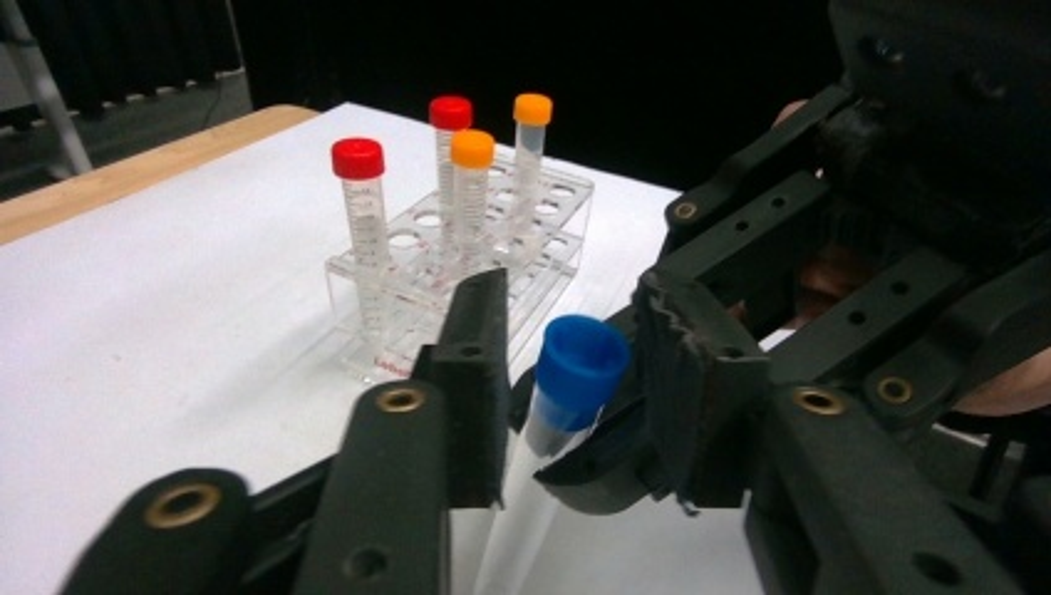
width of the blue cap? 1.5 centimetres
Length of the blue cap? 2.2 centimetres
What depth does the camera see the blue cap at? 9.6 centimetres
